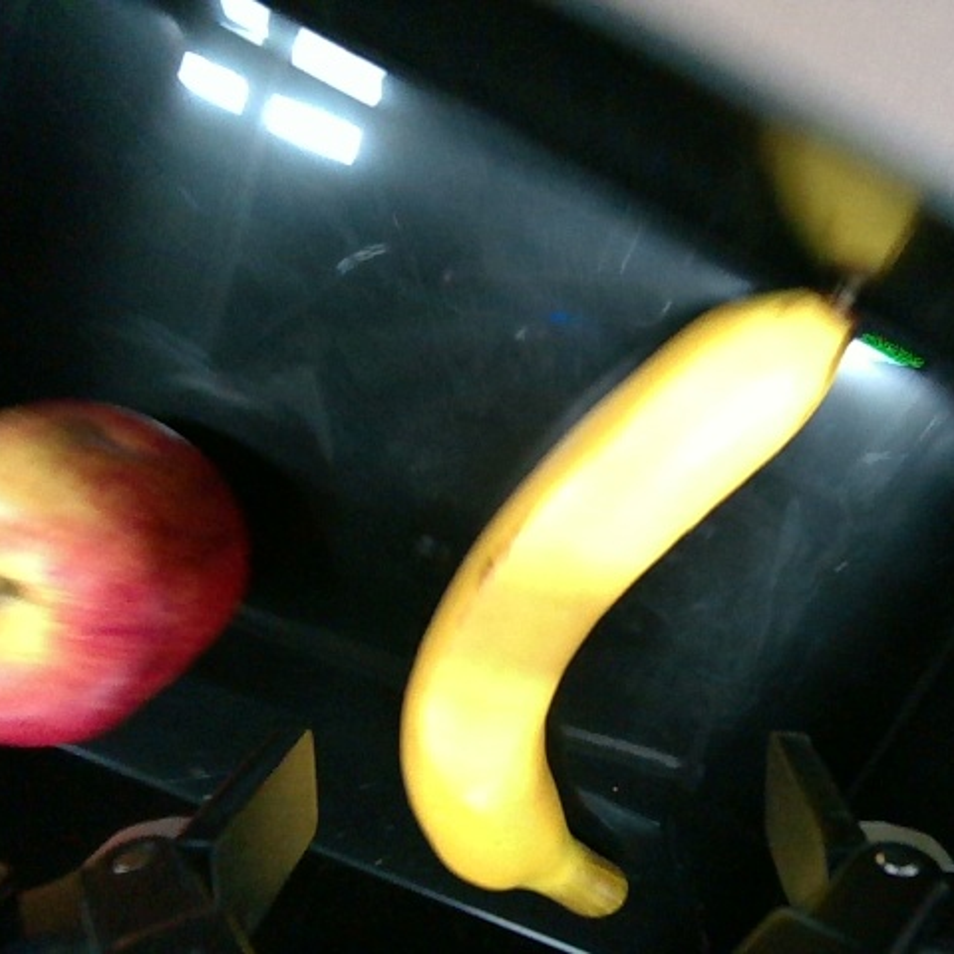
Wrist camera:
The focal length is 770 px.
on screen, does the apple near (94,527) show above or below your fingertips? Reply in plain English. The apple near (94,527) appears above the fingertips in the camera image.
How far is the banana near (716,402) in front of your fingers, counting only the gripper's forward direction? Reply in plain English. Along the gripper's pointing direction, the banana near (716,402) lies ahead of the fingertips by 12 mm.
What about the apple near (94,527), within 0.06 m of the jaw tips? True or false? false
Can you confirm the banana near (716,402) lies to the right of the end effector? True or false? true
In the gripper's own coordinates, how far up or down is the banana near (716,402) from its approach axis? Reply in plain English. The TCP, moving up or down in the gripper frame to center on the banana near (716,402), needs to go 80 mm up.
